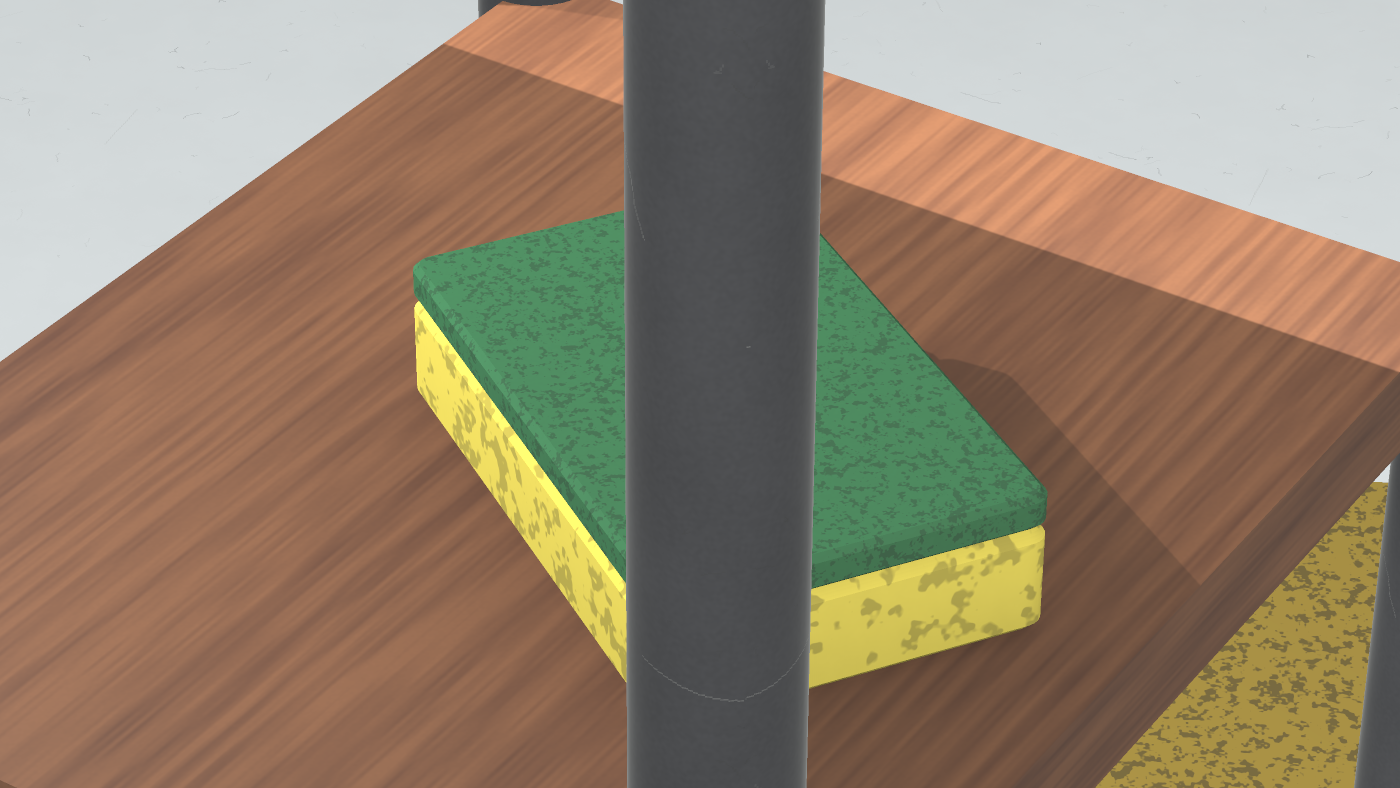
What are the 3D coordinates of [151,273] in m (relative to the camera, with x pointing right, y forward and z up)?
(-0.088, 0.729, 0.019)

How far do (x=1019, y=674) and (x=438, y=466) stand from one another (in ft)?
0.324

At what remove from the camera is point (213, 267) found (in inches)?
28.76

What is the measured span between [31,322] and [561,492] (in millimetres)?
2005

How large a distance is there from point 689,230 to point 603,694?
0.167m

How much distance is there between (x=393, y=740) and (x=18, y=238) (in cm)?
209.5

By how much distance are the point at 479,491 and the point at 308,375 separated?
4.1 cm

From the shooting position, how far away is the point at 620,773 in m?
0.626

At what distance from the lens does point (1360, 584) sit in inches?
45.30

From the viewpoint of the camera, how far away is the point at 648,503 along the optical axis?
509 mm

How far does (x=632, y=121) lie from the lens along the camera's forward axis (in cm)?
48.4

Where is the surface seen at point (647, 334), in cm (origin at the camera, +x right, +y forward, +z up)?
(-0.6, 49.6, 0.7)

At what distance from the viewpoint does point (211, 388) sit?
70.2 centimetres

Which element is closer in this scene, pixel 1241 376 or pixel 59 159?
pixel 1241 376

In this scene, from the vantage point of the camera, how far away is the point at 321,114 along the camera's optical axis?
2809 mm

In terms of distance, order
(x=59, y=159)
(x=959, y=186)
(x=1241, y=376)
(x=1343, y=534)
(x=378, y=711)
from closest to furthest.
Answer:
(x=378, y=711) < (x=1241, y=376) < (x=959, y=186) < (x=1343, y=534) < (x=59, y=159)

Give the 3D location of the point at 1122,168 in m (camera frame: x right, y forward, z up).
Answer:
(0.258, 2.761, 0.138)

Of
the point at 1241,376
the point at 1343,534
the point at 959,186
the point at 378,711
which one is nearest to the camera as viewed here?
the point at 378,711

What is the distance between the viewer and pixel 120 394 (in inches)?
27.59

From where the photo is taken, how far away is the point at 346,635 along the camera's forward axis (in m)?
0.651

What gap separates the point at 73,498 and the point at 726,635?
0.190 meters

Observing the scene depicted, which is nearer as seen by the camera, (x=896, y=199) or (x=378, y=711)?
(x=378, y=711)
